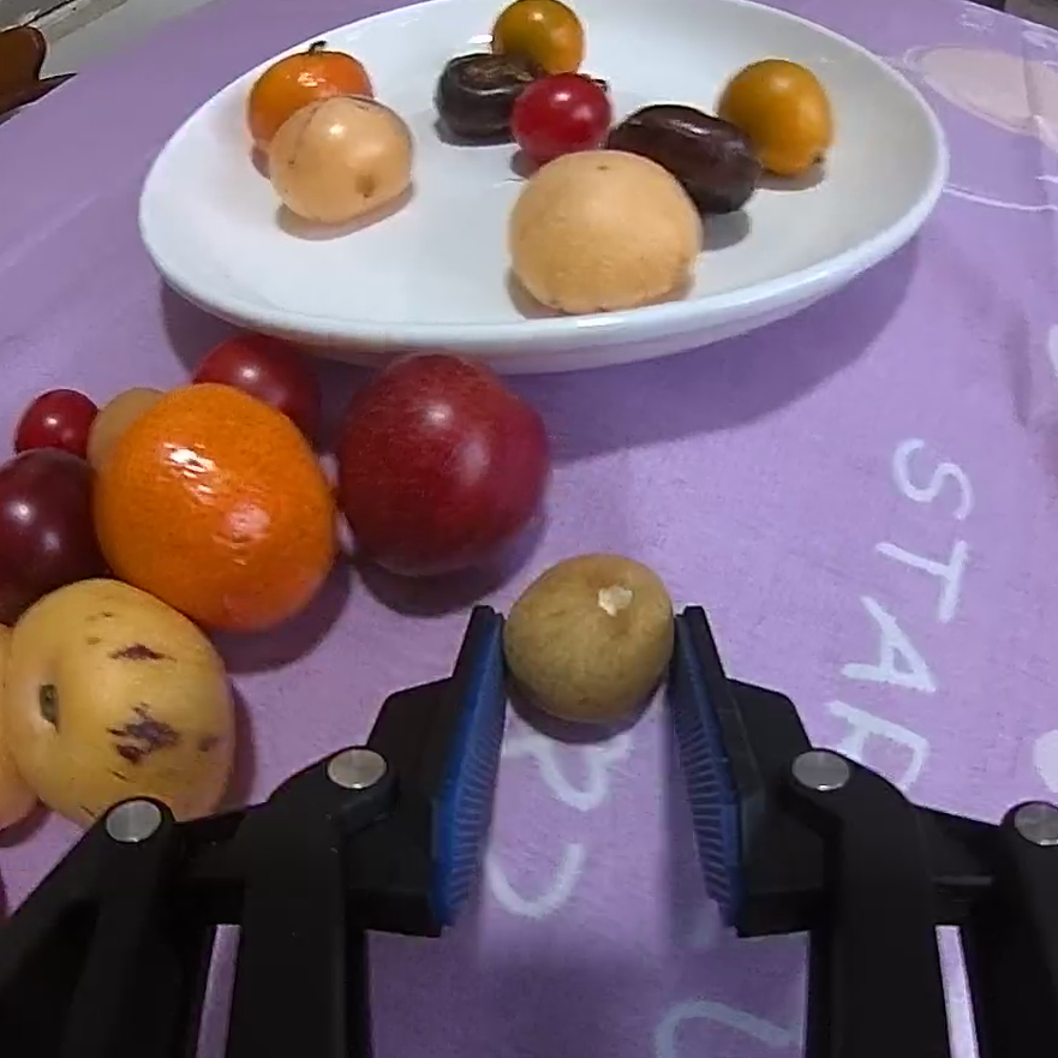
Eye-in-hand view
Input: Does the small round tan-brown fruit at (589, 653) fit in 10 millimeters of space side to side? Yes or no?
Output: No
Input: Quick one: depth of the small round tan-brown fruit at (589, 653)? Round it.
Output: The depth of the small round tan-brown fruit at (589, 653) is 11 centimeters.
